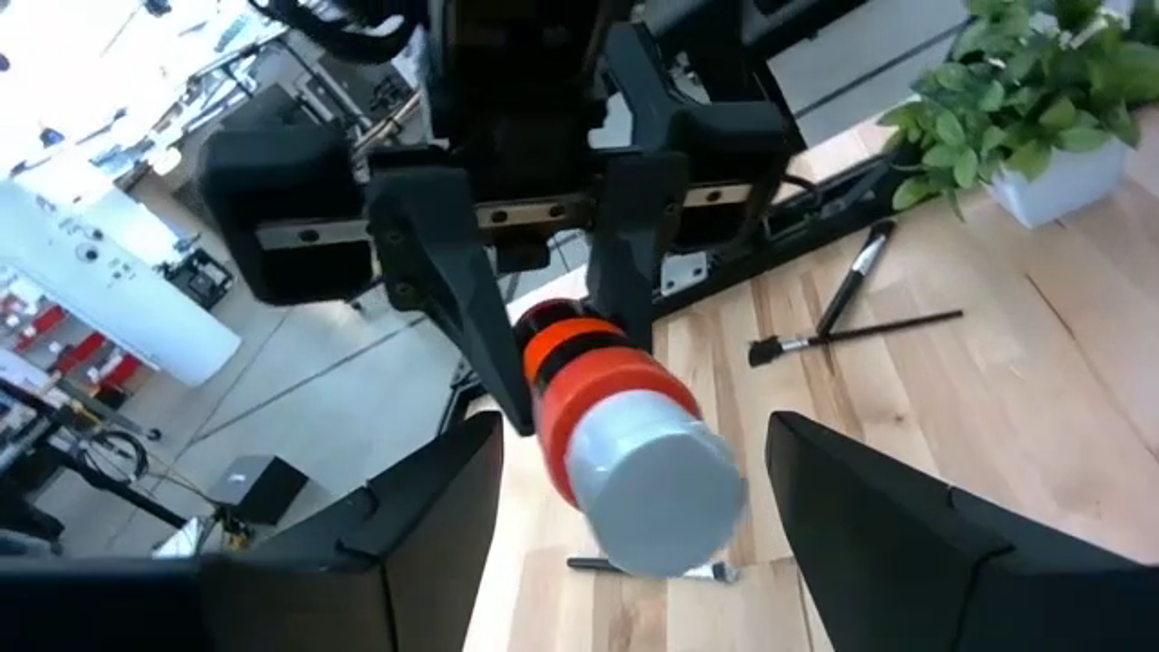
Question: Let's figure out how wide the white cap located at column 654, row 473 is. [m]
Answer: 0.025 meters

